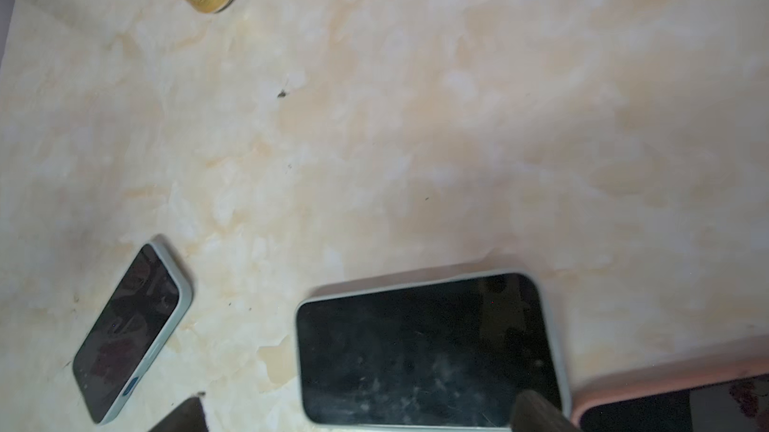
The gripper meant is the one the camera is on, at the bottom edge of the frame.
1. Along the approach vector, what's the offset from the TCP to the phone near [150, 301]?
15.7 centimeters
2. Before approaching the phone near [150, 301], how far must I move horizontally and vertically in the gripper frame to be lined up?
left by 17.6 centimeters and down by 8.6 centimeters
